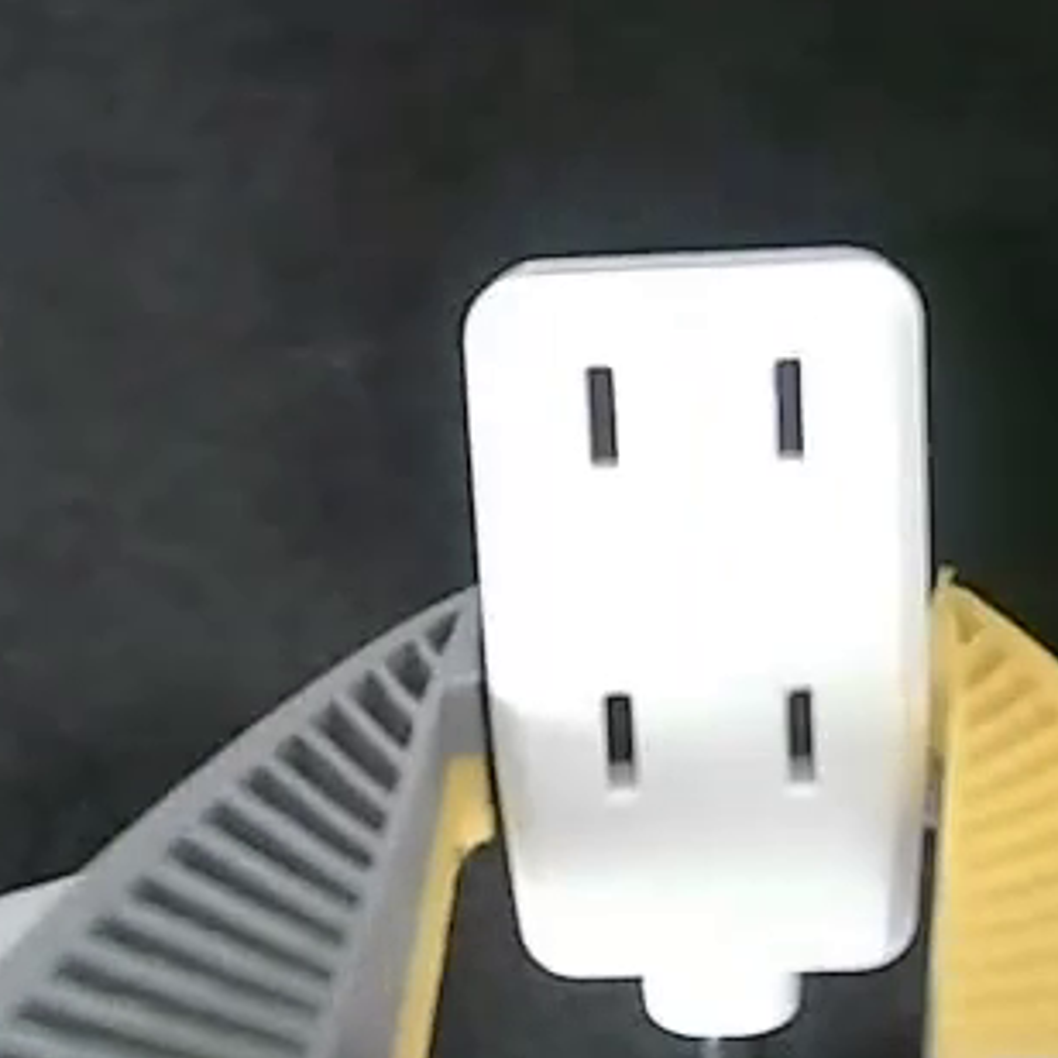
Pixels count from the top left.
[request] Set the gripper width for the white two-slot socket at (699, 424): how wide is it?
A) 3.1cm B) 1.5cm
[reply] A
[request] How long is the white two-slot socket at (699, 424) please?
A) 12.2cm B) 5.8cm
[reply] B
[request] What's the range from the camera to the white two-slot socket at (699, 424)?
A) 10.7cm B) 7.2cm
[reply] A
